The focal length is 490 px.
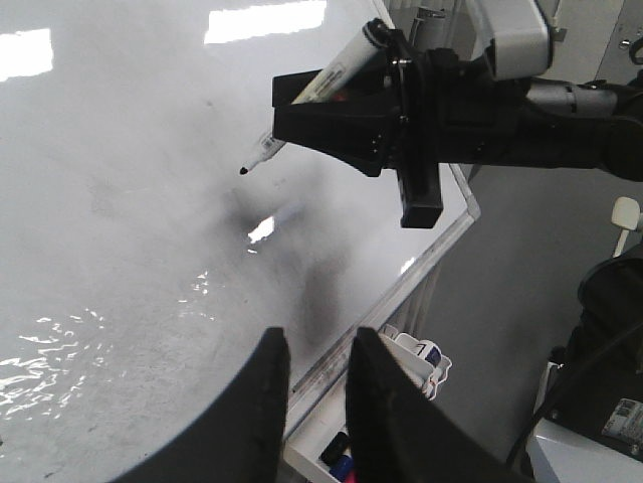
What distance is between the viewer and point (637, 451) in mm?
456

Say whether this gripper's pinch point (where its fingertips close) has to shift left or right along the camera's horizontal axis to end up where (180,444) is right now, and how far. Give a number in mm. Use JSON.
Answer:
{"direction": "left", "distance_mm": 19}

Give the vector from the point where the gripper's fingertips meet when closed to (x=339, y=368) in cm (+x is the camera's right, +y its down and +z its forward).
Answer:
(1.3, 7.9, 26.1)

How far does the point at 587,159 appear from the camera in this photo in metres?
0.310

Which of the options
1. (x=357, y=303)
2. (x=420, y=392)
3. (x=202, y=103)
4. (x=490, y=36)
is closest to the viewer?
(x=420, y=392)

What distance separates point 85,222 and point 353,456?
0.224 m

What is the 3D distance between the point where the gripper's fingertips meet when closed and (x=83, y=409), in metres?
0.186

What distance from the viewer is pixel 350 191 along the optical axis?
46.1 centimetres

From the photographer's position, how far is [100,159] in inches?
11.43

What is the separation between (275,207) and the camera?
0.384 m

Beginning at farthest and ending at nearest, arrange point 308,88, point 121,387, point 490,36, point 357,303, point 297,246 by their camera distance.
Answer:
point 357,303
point 297,246
point 308,88
point 121,387
point 490,36

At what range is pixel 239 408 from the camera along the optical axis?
0.077 m

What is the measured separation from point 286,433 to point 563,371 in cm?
29.5

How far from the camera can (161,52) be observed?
13.52 inches

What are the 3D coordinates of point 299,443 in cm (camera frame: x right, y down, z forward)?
(-2.2, 21.9, 49.3)

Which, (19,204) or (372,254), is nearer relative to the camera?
(19,204)

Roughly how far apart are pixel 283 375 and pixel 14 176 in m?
0.227

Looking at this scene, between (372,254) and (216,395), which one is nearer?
(216,395)

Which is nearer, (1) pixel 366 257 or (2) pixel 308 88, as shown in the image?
(2) pixel 308 88

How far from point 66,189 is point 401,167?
0.187 meters

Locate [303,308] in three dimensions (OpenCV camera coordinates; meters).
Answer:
(-0.014, 0.066, 0.376)

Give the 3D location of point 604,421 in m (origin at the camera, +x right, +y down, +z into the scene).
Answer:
(0.260, 0.184, 0.461)

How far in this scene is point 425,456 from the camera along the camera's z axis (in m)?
0.068

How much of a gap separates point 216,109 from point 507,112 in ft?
0.664

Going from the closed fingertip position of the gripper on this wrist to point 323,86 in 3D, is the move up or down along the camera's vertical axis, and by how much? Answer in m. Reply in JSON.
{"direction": "up", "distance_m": 0.111}

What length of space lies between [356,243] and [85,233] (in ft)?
0.774

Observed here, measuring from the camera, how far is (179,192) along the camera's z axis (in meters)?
0.324
